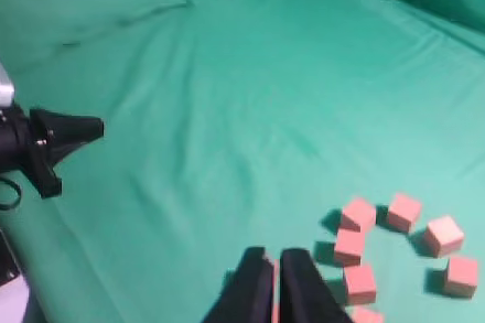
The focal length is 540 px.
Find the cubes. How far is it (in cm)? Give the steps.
Position in the image: (359, 282)
Endpoints: (358, 266), (362, 304)
Size in the image = √((362 − 358)² + (304 − 266)²) = 38 px
Physical size ≈ 3.9 cm
Distance = focal length × physical size / size in the image = 540 × 3.9 / 38 = 55.4 cm
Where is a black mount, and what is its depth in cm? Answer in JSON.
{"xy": [4, 140], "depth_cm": 53.2}
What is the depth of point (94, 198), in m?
0.701
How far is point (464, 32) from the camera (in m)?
0.929
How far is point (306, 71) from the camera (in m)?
0.880
